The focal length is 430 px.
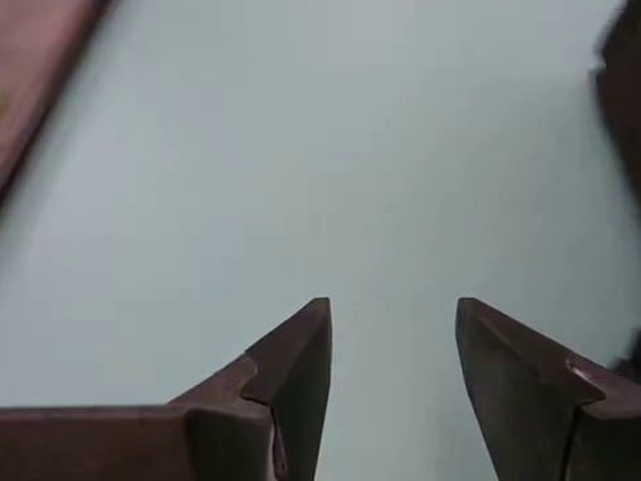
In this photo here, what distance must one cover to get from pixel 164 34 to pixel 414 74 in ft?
0.831

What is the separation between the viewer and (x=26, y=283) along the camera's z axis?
31.6cm

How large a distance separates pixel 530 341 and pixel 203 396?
57 millimetres

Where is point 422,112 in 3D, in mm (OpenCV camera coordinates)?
(74, -92, 308)

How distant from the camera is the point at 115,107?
389 millimetres

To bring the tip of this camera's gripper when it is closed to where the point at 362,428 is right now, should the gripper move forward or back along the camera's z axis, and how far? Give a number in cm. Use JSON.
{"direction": "forward", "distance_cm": 11.8}

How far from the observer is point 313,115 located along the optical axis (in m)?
0.329

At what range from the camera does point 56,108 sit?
40.8 cm

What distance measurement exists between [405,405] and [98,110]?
35.5 centimetres

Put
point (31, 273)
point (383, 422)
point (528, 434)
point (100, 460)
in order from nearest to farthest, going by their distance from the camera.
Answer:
point (100, 460) → point (528, 434) → point (383, 422) → point (31, 273)

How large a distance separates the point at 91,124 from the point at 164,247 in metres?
0.161

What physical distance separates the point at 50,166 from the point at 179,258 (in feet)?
0.550

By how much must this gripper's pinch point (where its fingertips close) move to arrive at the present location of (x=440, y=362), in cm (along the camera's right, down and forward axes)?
(4.7, 4.7, 12.4)

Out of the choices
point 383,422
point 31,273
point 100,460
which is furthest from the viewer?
point 31,273

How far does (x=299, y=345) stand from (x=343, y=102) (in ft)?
0.922

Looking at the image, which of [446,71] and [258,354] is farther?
[446,71]

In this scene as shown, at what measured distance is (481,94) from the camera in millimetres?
302

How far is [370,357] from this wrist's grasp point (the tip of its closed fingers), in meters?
0.140

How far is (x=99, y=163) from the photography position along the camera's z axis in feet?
1.179

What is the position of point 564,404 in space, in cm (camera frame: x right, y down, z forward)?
(3.4, 2.3, 5.8)

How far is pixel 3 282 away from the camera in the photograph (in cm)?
32.2

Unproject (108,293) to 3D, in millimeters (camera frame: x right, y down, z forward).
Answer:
(-139, 35, 295)

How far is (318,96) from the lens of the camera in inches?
13.29

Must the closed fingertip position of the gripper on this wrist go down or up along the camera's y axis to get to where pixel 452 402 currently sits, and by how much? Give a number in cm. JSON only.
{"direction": "down", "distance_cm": 6.6}

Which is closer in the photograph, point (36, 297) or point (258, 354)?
point (258, 354)

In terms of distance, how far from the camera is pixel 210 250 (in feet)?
0.958
